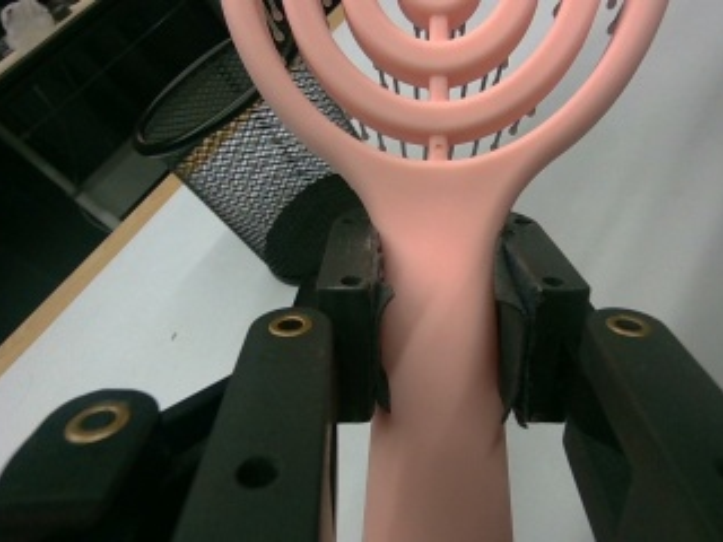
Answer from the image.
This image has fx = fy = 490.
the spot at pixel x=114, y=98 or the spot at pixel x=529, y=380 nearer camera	the spot at pixel x=529, y=380
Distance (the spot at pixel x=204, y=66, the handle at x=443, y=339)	217 millimeters
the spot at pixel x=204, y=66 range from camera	245 millimeters
